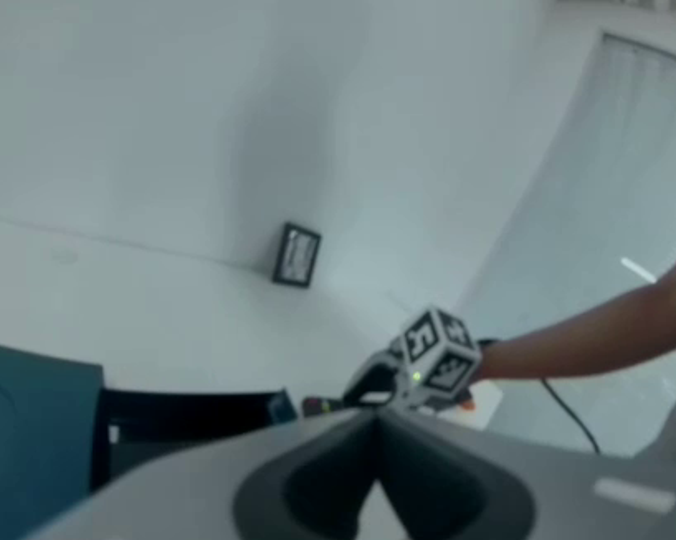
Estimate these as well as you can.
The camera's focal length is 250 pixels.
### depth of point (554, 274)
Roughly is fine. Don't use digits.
Sixty-four centimetres

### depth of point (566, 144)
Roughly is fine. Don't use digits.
Sixty-four centimetres

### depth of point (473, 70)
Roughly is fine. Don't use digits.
Sixty-six centimetres

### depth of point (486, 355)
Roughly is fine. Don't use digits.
Twenty-eight centimetres

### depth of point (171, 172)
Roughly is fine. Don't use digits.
Forty-three centimetres

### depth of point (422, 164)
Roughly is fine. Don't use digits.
Seventy-six centimetres

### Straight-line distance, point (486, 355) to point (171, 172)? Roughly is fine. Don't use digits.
Sixty-two centimetres

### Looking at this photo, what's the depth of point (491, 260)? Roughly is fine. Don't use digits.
Seventy-nine centimetres

